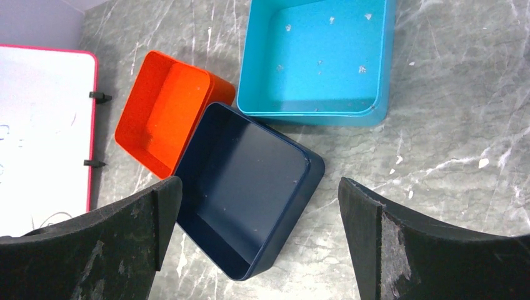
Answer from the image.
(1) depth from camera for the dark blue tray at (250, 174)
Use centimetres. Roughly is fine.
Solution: 41
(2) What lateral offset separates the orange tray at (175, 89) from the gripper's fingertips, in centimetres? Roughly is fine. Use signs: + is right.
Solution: -18
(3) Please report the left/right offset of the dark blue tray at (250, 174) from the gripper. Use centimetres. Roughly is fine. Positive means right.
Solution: -2
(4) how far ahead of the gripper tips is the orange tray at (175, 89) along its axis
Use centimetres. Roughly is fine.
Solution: 34
